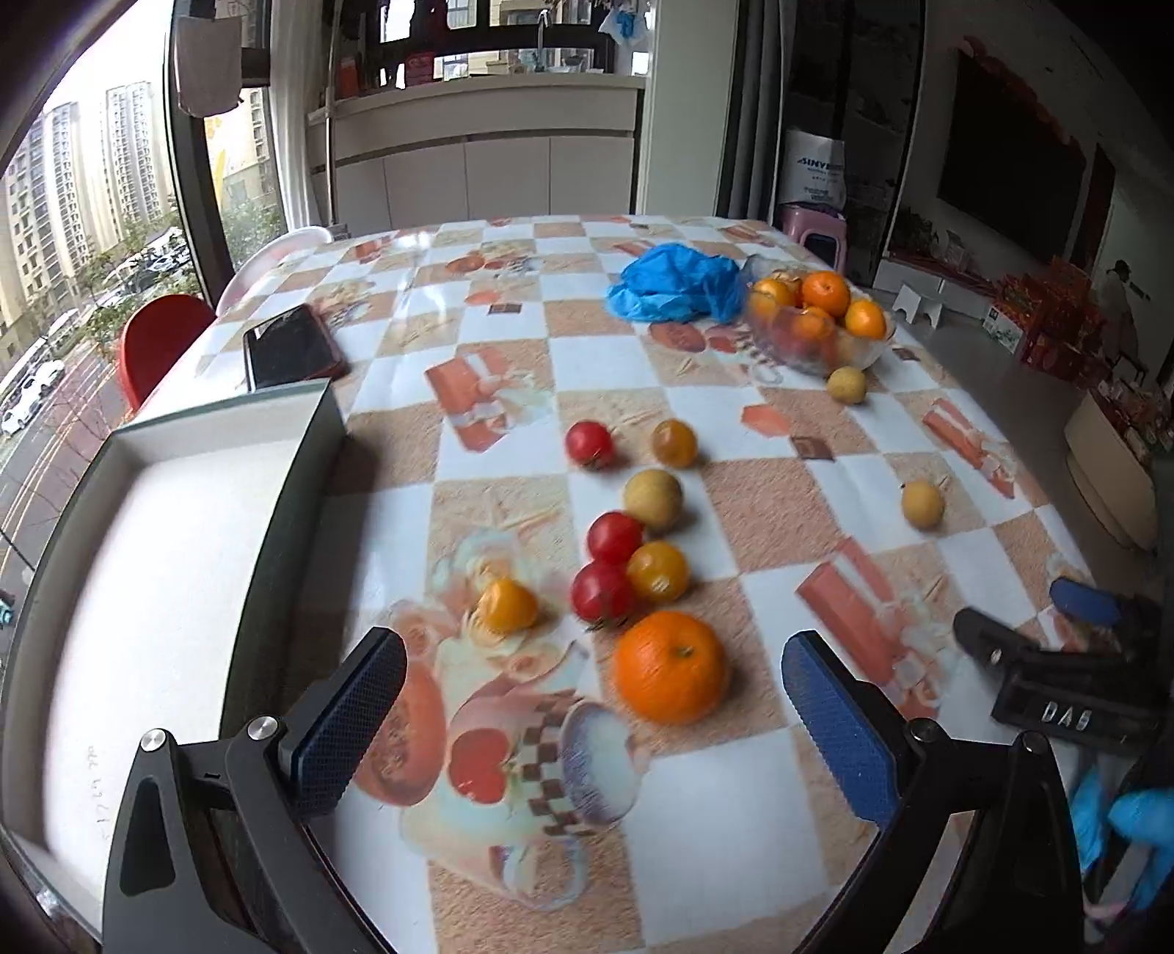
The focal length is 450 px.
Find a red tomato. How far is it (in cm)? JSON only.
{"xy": [617, 534], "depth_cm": 17.1}
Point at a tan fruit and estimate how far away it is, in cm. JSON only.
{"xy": [923, 505], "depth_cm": 19.3}
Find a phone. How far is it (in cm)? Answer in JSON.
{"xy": [287, 349], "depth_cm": 28.5}
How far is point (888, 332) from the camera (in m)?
0.26
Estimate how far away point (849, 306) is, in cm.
28.2
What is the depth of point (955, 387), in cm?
29.6
